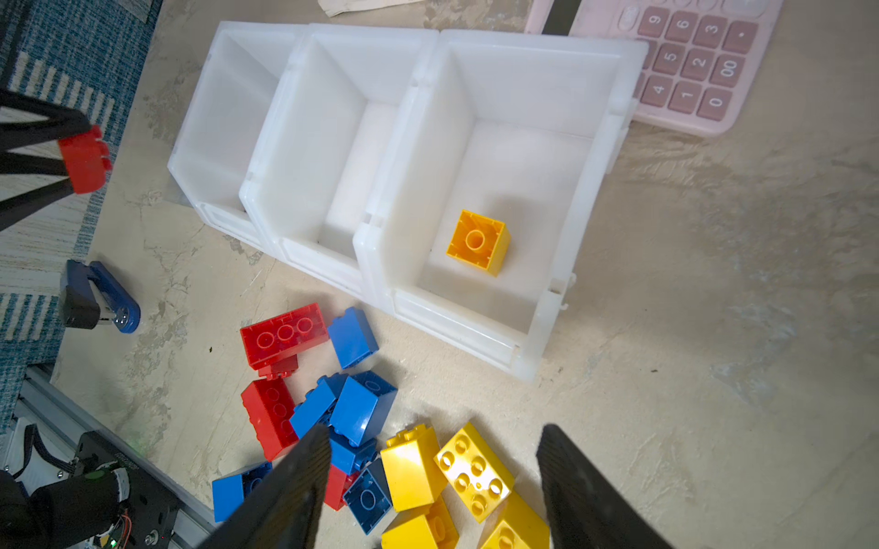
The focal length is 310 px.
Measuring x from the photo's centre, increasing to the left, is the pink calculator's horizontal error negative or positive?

Negative.

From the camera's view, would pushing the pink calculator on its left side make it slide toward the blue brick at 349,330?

No.

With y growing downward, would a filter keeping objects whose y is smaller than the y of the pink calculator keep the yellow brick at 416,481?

No.

